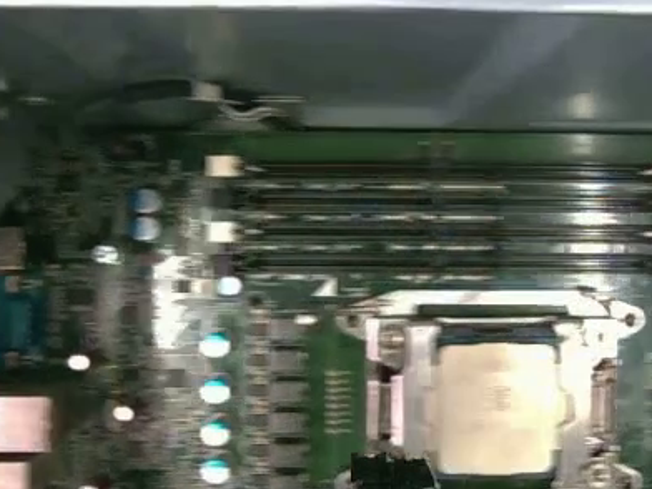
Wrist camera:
camera depth of point x=245, y=391 - 22.6 cm
estimated depth of the cpu at x=493, y=403 - 21.7 cm
est. distance the metal socket bracket at x=396, y=393 to the cpu at x=493, y=403 - 3.2 cm
lens-to-metal socket bracket at x=396, y=393 distance - 22.0 cm
straight-line distance point x=29, y=74 to point x=368, y=173 - 10.9 cm
